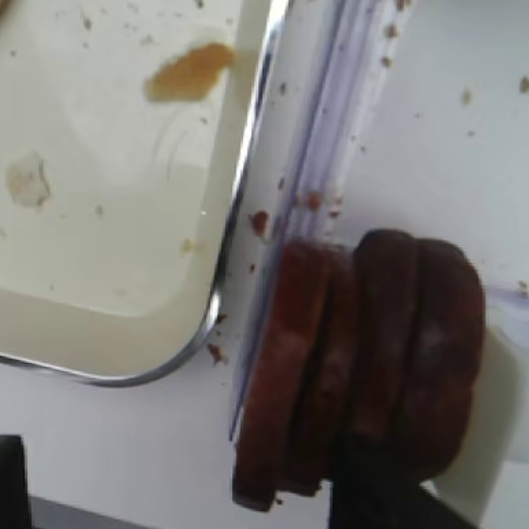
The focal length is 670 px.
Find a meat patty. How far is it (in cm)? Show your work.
Location: (304, 269)
Endpoints: (246, 505), (312, 244)
Apparent span = √((312 − 246)² + (505 − 244)²) = 269 px
Real span ≈ 5.4 cm
Distance from the camera = focal length × real span / apparent span = 670 × 5.4 / 269 = 13.4 cm
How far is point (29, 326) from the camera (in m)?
0.187
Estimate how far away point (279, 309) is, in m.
0.127
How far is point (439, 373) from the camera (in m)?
0.130
